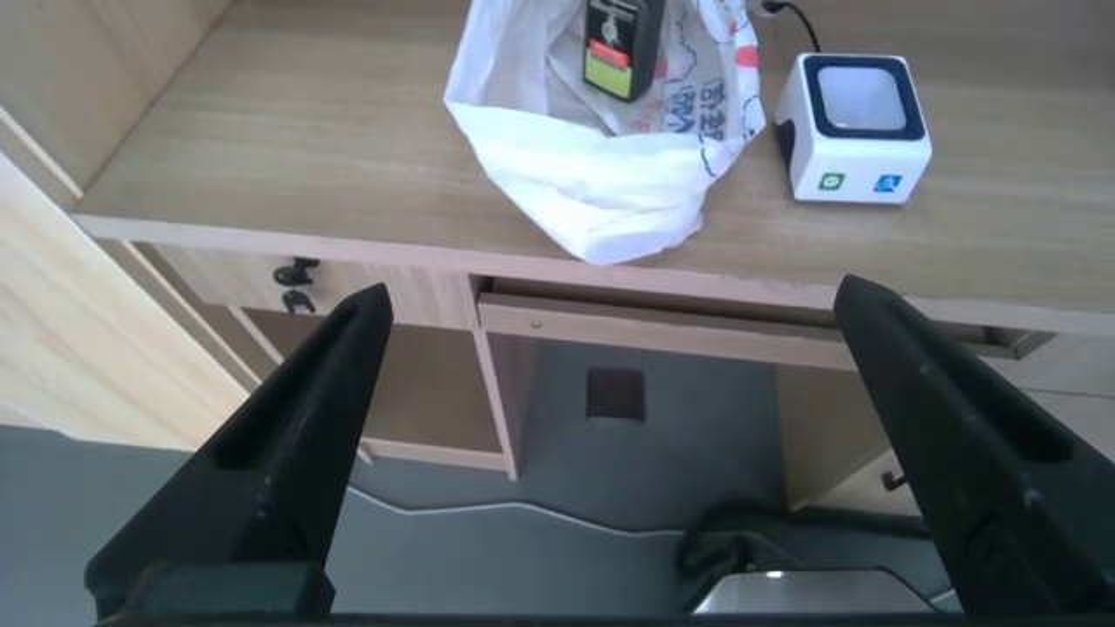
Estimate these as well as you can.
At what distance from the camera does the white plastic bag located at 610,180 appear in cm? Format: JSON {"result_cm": 39.7}
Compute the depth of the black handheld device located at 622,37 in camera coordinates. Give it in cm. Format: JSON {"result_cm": 48.0}
